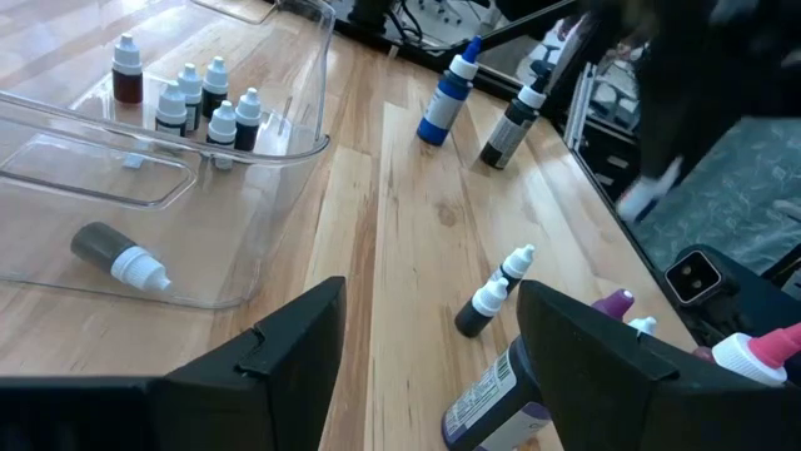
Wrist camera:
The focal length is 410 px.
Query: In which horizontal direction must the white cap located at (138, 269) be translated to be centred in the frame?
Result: right
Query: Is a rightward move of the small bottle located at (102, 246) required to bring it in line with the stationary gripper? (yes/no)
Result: yes
